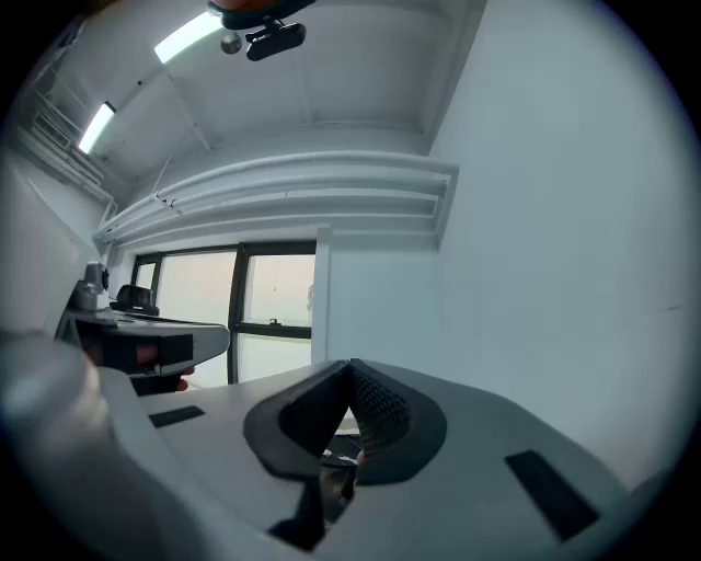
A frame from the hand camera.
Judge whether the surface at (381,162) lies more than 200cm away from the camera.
No.
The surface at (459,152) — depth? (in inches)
Roughly 32.8in from the viewpoint.
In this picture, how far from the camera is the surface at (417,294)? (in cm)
Roughly 122.5cm.
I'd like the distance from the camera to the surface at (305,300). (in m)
Looks like 1.522m.
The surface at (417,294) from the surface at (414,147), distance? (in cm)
Around 153.2cm.
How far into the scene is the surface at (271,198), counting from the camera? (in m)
Depth: 1.272m.
